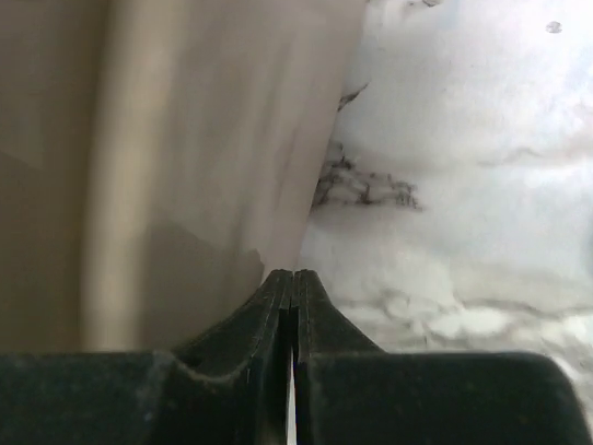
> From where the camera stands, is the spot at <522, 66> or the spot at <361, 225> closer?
The spot at <522, 66>.
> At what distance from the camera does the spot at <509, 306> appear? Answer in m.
Approximately 0.178m.
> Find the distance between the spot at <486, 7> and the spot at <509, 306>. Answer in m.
Approximately 0.120m.
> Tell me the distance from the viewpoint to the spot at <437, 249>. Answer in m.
Approximately 0.186m.
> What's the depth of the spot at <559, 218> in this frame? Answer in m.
Approximately 0.162m.
